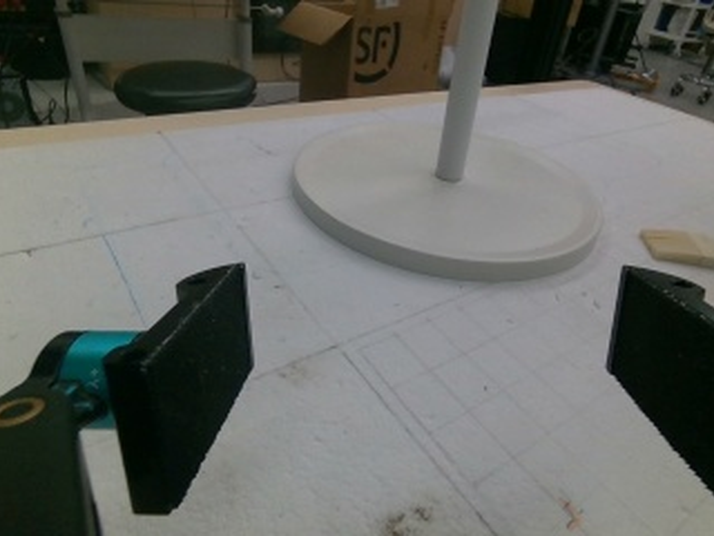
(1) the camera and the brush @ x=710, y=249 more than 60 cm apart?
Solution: no
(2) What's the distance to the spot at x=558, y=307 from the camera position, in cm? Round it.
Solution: 24
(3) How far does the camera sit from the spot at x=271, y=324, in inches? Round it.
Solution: 8
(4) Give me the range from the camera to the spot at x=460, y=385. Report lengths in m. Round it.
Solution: 0.19
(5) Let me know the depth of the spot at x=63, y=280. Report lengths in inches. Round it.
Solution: 9
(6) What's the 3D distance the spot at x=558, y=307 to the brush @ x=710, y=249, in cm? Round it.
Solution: 14
